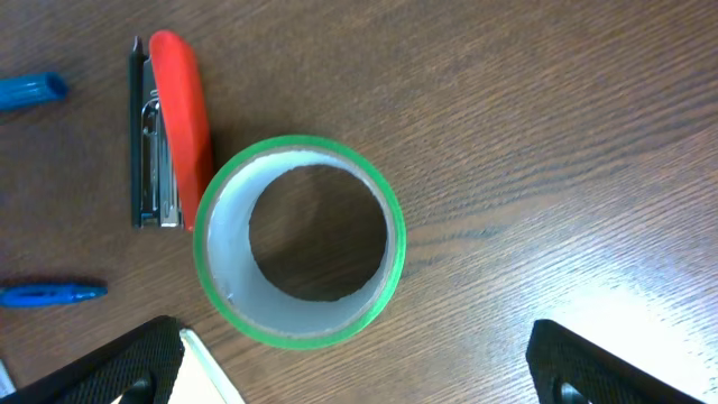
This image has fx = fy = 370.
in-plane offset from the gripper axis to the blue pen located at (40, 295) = Left 17.5 cm, then down 6.0 cm.
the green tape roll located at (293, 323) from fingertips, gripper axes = Left 2.8 cm, then down 4.7 cm, then forward 5.4 cm.
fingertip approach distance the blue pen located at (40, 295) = 8.7 cm.
